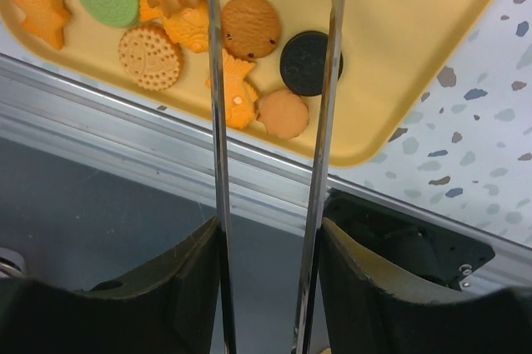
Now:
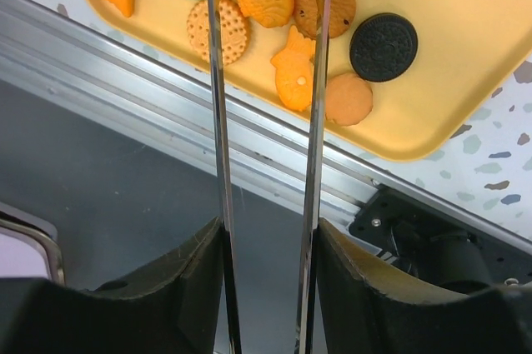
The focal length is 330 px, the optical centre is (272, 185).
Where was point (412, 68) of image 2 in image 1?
[341, 81]
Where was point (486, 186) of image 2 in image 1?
[430, 183]
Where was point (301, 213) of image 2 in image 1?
[260, 221]
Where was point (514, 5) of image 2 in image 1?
[426, 18]
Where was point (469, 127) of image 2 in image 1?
[406, 129]
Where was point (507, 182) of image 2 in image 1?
[448, 178]
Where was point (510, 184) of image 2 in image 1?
[451, 179]
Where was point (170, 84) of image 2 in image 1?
[113, 110]
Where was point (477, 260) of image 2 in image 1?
[429, 252]
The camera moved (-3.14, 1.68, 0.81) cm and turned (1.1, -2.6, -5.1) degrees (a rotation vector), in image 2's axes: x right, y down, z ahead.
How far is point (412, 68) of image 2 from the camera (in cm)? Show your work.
Match in image 1: (341, 81)
Lens distortion: small
Without the rotation = (341, 81) rotated by (-1.1, 2.6, 5.1) degrees = (365, 94)
Parallax in x = 365 - 412 = -47 px
Pixels from centre = 365 - 272 = 93 px
Depth = (focal length · move right - pixels from centre · move ahead) / parallax = (330 · (-3.14) - 93 · 0.81) / (-47) = (-1036.2 - 75.33) / (-47) = -1111.53 / (-47) = 23.6 cm
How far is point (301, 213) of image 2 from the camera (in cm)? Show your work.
Match in image 1: (260, 221)
Lens distortion: small
Without the rotation = (260, 221) rotated by (-1.1, 2.6, 5.1) degrees = (272, 227)
Parallax in x = 272 - 301 = -29 px
Pixels from centre = 272 - 272 = 0 px
Depth = (focal length · move right - pixels from centre · move ahead) / parallax = (330 · (-3.14) - 0 · 0.81) / (-29) = (-1036.2 - 0) / (-29) = -1036.2 / (-29) = 35.7 cm
